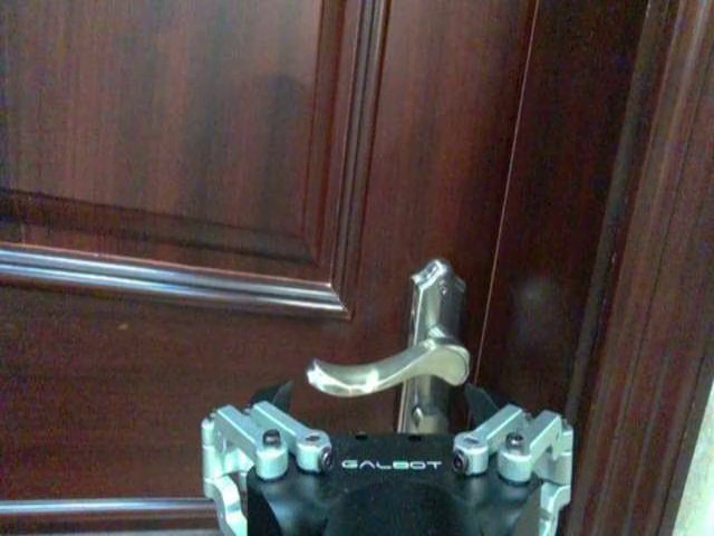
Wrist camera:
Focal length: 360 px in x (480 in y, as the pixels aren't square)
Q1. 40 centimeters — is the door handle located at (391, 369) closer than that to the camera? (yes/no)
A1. Yes.

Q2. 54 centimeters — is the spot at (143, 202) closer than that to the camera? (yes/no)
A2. Yes.

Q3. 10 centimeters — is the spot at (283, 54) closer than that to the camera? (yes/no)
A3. No.

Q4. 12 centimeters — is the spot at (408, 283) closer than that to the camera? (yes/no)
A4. No.

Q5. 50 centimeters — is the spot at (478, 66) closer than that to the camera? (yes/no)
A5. Yes.

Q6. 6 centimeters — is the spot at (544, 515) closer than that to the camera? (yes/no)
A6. No.

